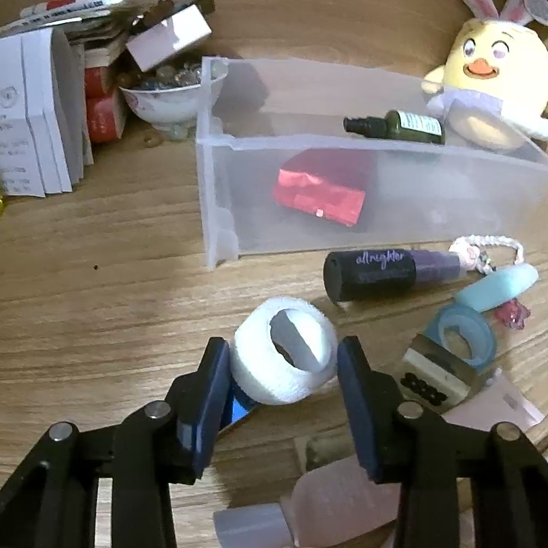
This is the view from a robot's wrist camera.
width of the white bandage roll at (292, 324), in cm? 4.0
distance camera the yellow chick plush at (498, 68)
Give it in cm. 27.5
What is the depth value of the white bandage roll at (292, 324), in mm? 121
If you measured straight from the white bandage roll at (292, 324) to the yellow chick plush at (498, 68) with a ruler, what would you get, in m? 0.375
